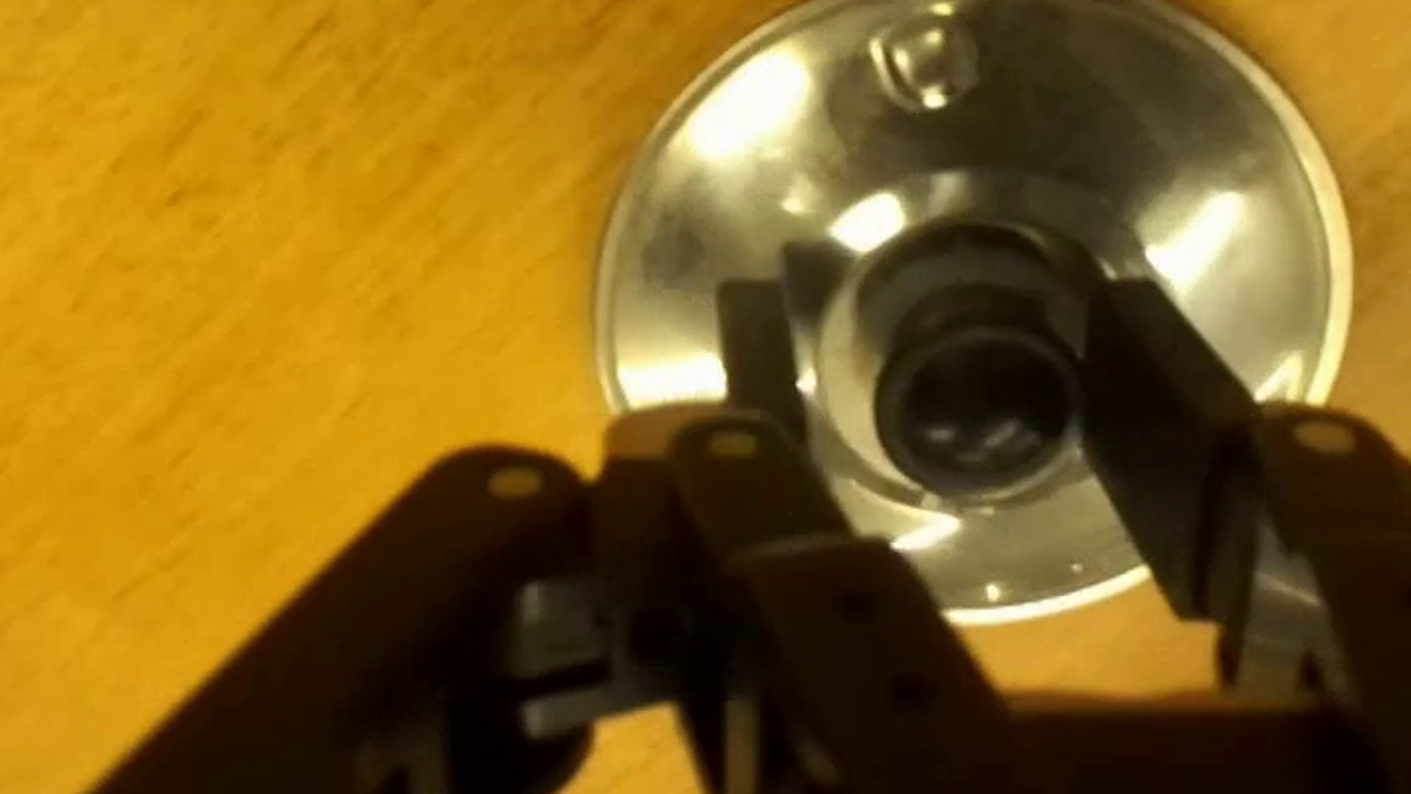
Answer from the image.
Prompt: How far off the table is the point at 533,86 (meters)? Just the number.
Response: 0.000

